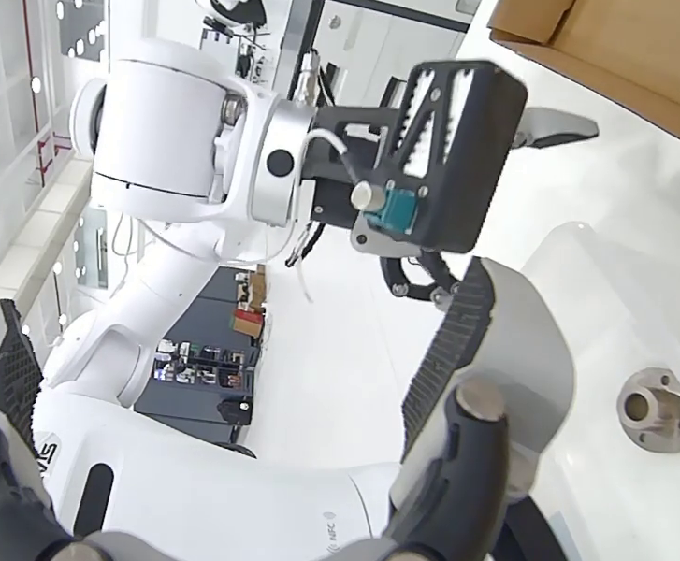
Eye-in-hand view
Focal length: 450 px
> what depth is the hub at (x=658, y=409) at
~0.31 m
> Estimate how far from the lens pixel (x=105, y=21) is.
~5.79 m
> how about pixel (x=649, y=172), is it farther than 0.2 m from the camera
Yes
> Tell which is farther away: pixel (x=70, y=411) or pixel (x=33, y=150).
Pixel (x=33, y=150)
